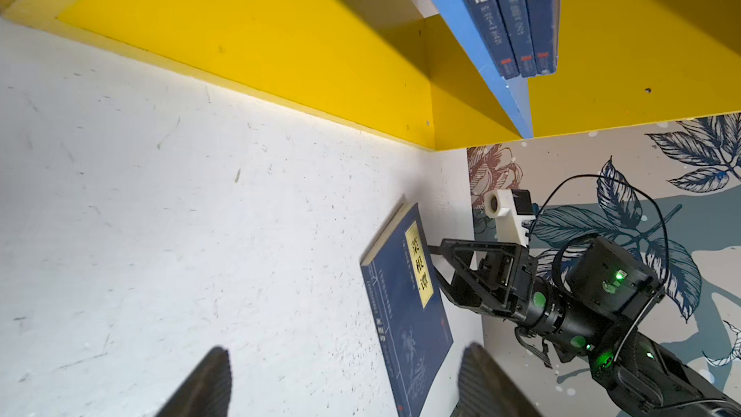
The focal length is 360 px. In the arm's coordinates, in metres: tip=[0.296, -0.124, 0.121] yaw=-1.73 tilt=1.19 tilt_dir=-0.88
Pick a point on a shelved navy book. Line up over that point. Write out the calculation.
Shelved navy book: pixel (412, 326)
Where the gripper would land: (106, 333)
Error right in the picture ≈ 0.329 m
Error up in the picture ≈ -0.030 m
Picture right, in the arm's axes = (cos(yaw), sin(yaw)) = (cos(-1.73), sin(-1.73)) = (-0.159, -0.987)
Picture up, in the arm's axes = (-sin(yaw), cos(yaw)) = (0.987, -0.159)
Move = error right × picture right + error up × picture up = 0.329 × (-0.159, -0.987) + (-0.030) × (0.987, -0.159) = (-0.082, -0.320) m
Target = tip + move = (0.296, -0.124) + (-0.082, -0.320) = (0.214, -0.444) m
Length of the move = √((-0.082)² + (-0.320)²) = 0.330 m
Lined up before moving (within 0.02 m)? 0.330 ≥ 0.02, so no
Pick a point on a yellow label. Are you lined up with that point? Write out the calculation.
Yellow label: pixel (415, 248)
Where the gripper would land: (106, 333)
Error right in the picture ≈ 0.337 m
Error up in the picture ≈ 0.050 m
Picture right, in the arm's axes = (cos(yaw), sin(yaw)) = (cos(-1.73), sin(-1.73)) = (-0.159, -0.987)
Picture up, in the arm's axes = (-sin(yaw), cos(yaw)) = (0.987, -0.159)
Move = error right × picture right + error up × picture up = 0.337 × (-0.159, -0.987) + 0.050 × (0.987, -0.159) = (-0.004, -0.341) m
Target = tip + move = (0.296, -0.124) + (-0.004, -0.341) = (0.292, -0.465) m
Length of the move = √((-0.004)² + (-0.341)²) = 0.341 m
Lined up (within 0.02 m)? 0.341 ≥ 0.02, so no
